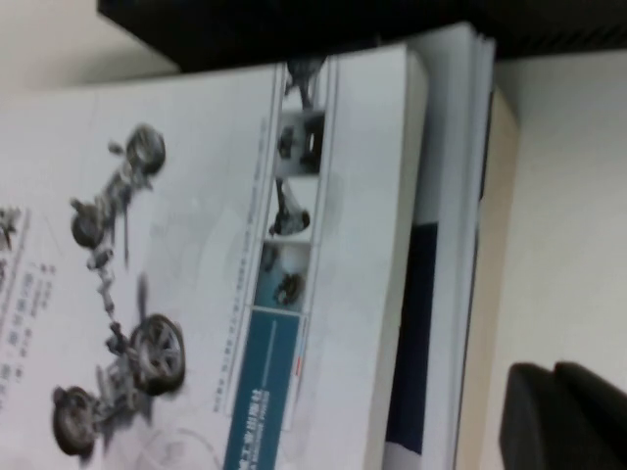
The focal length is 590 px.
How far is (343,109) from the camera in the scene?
0.736 ft

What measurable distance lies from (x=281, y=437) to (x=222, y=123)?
0.423 ft

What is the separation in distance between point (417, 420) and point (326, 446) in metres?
0.03

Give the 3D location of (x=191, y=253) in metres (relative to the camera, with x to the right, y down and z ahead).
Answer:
(-0.050, 0.002, 0.247)

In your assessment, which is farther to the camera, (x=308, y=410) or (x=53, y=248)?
(x=53, y=248)

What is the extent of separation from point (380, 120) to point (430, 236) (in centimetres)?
4.6

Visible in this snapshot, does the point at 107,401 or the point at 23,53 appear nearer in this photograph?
the point at 107,401

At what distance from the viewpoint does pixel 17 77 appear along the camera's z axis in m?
0.48

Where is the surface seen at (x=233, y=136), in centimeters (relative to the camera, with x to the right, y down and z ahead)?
(-3.2, -4.6, 24.7)

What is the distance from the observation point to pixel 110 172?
0.28 meters

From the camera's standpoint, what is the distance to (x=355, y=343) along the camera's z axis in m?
0.21

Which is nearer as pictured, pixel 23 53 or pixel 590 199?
pixel 590 199

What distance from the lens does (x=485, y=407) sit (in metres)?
0.25

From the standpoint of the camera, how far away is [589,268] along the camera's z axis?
0.789 feet

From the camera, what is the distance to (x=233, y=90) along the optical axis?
9.90 inches

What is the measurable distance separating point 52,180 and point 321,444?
0.19 metres

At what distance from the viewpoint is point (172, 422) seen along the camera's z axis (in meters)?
0.24
